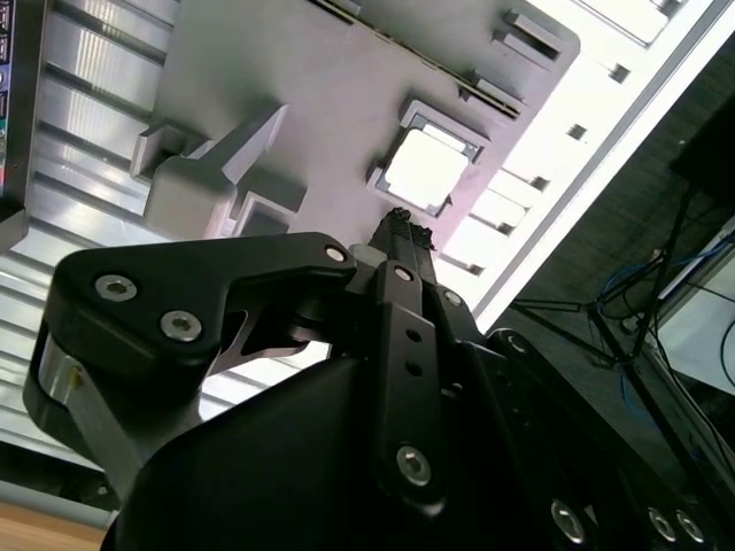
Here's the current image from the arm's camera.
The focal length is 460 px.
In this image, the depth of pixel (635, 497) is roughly 3.2 inches.
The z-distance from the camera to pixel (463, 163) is 11.3 inches.
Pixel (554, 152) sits 11.9 inches from the camera.
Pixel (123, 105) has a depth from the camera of 11.7 inches.
